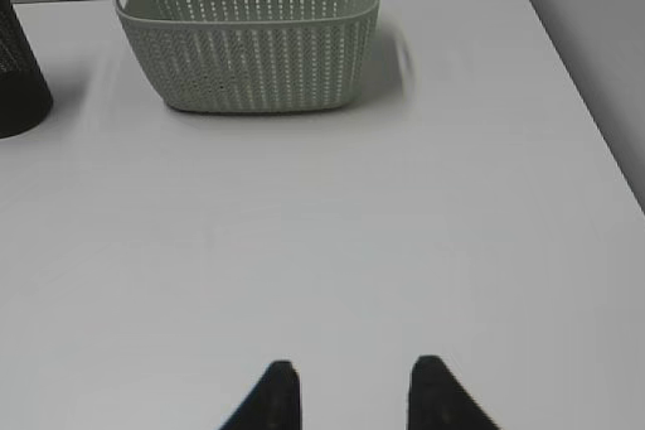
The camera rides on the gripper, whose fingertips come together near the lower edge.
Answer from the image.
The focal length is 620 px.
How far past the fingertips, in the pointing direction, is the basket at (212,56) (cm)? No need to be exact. 40 centimeters.
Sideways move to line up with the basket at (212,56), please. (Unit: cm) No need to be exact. 10 centimeters left.
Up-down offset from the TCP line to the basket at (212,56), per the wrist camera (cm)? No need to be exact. 3 centimeters up.
